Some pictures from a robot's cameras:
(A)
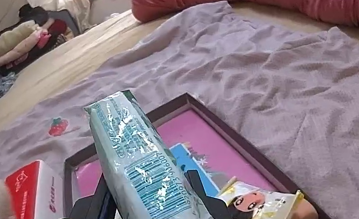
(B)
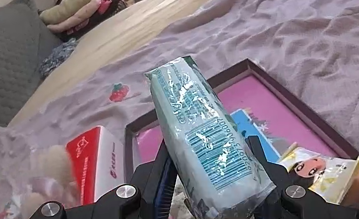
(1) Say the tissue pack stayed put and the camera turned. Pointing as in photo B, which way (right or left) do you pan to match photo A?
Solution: right
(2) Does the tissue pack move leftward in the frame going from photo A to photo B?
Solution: no
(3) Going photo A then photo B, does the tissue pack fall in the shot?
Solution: no
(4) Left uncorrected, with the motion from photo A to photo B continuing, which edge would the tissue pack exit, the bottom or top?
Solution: top
